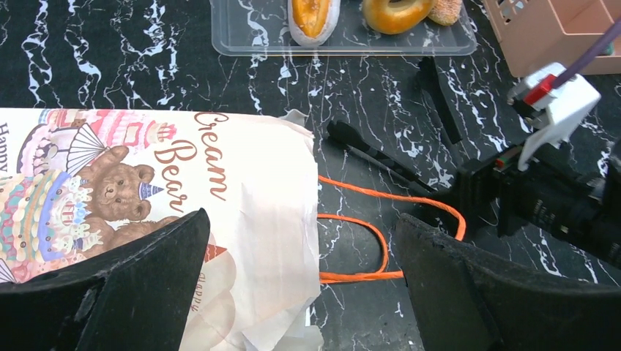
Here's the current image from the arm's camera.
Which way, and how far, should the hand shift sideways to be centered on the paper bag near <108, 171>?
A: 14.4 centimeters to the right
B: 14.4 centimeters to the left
B

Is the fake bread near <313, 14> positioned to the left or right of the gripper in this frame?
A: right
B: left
A

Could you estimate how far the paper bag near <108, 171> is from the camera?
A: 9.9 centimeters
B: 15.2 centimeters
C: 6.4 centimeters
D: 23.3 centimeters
D

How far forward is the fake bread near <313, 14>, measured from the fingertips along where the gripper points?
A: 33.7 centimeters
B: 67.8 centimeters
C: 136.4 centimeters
A

